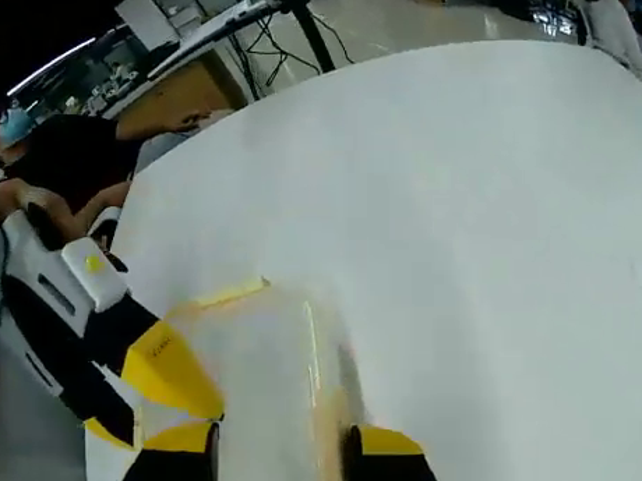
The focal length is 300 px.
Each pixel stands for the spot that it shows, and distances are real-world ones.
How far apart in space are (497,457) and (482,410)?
0.110ft

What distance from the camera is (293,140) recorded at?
33.8 centimetres

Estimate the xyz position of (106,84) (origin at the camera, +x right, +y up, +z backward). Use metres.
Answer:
(-2.869, 2.418, -2.925)

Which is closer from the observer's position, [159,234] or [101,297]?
[101,297]

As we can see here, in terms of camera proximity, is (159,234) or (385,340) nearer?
(385,340)

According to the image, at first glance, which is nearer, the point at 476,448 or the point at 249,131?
the point at 476,448

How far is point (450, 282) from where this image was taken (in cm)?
18.8

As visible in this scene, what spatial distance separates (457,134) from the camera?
267 millimetres

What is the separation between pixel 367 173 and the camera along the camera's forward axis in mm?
268

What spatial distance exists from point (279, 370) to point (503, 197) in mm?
225

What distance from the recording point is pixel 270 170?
0.317 meters

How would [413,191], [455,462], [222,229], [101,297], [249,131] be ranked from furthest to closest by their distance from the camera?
[249,131], [222,229], [413,191], [455,462], [101,297]

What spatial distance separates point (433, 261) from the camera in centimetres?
20.0

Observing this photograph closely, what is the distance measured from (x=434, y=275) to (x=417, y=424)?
0.100 metres

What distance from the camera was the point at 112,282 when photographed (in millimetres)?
90

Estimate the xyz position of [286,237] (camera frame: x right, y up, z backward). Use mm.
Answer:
(-29, 2, -252)

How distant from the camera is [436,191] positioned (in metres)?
0.234

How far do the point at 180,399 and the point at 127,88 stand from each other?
2.051m

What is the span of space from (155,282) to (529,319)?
0.339m

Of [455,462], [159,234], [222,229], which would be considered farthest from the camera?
[159,234]

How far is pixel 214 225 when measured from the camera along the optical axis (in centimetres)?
29.5

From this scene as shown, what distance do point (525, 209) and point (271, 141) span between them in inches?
11.47

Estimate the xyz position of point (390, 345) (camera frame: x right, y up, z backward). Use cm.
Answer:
(4.6, -6.5, -17.6)
